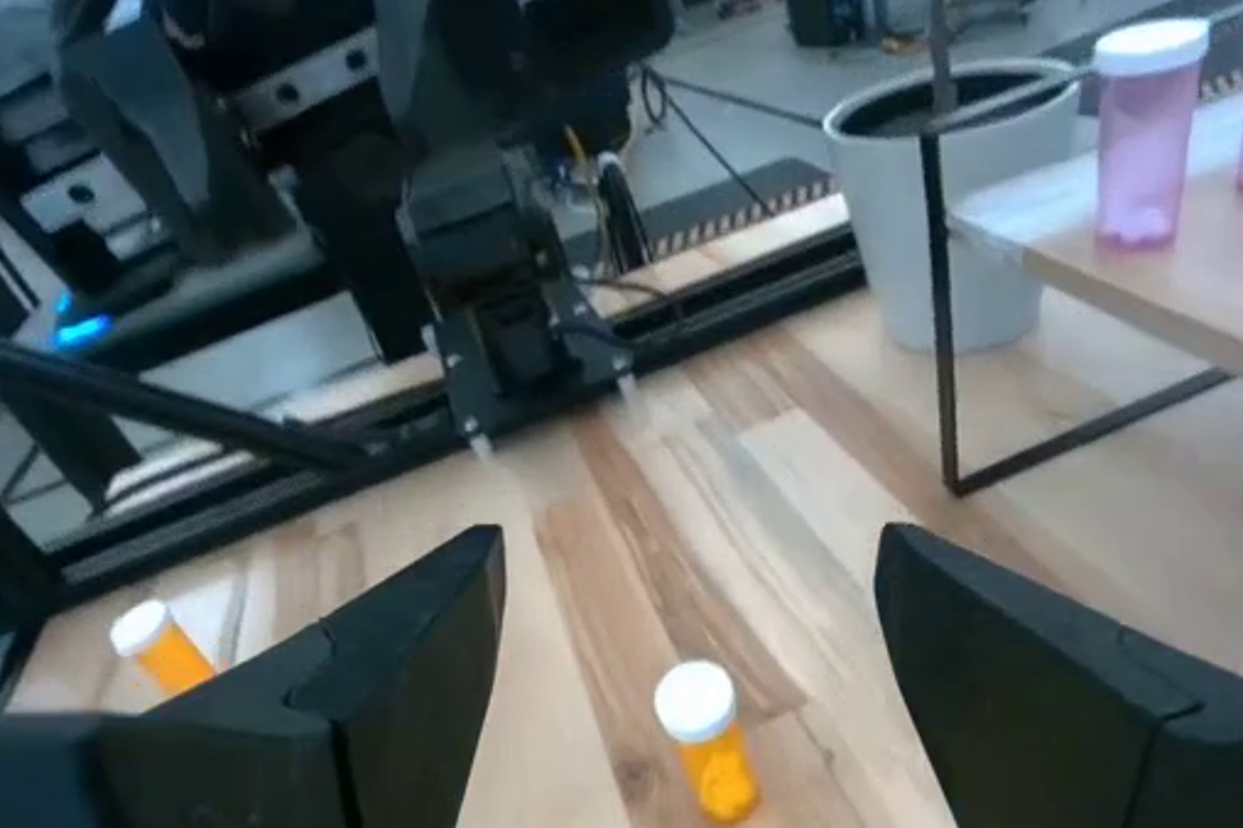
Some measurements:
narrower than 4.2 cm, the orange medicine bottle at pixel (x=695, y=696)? yes
